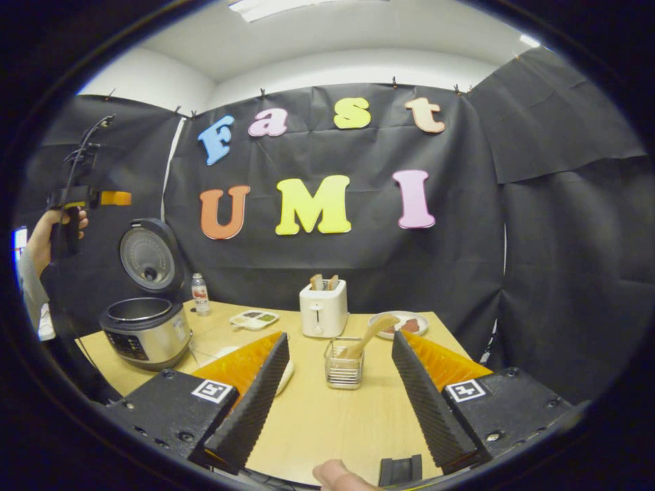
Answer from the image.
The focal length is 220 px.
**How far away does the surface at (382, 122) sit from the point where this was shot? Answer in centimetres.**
95.8 cm

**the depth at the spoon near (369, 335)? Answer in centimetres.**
35.4 cm

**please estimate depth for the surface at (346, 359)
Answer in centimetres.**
36.6 cm

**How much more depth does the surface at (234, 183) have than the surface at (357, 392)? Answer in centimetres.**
69.8 cm

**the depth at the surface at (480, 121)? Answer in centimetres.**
80.3 cm

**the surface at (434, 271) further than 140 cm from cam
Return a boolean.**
false

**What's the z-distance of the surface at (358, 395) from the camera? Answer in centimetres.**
34.0 cm

